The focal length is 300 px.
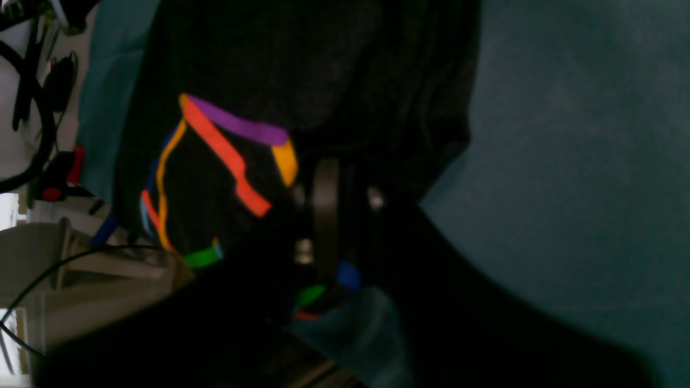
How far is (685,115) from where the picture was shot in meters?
0.074
